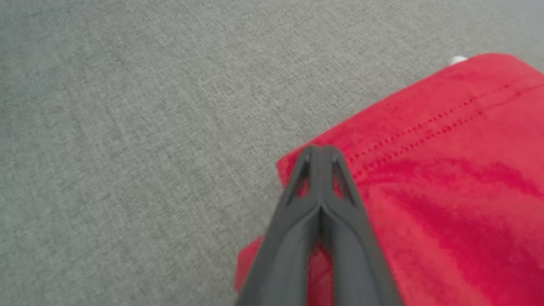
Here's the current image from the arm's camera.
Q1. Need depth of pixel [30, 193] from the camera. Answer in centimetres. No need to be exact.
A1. The depth is 13 cm.

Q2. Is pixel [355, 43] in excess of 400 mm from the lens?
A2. no

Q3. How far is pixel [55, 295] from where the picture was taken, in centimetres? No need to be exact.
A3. That's 11 cm.

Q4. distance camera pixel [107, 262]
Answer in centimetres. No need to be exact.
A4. 12 cm from the camera.

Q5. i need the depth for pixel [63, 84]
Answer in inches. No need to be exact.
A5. Somewhere near 6 in.

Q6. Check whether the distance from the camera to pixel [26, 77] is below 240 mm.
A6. yes

